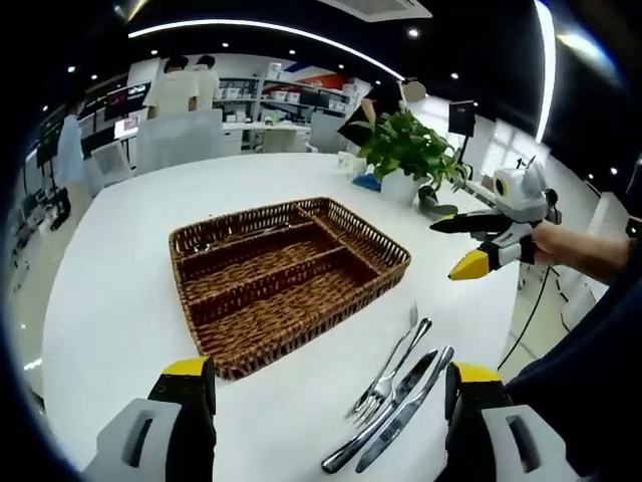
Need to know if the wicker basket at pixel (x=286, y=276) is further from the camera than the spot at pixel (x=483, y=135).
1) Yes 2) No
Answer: 2) No
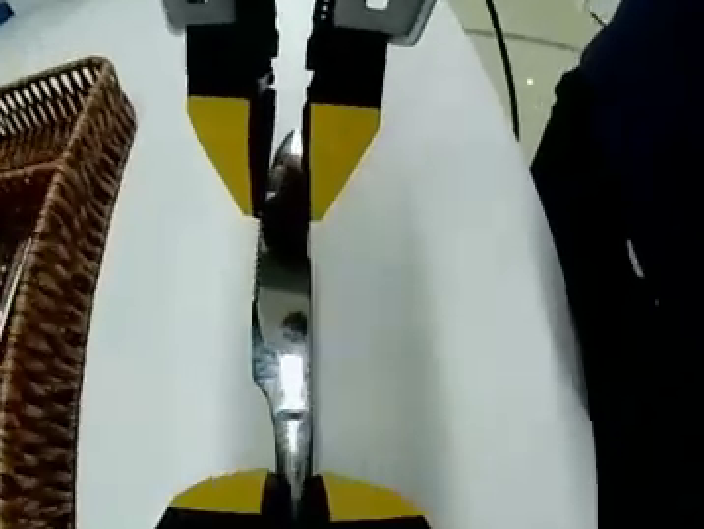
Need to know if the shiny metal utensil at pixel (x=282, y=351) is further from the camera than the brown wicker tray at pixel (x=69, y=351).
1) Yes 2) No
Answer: 2) No
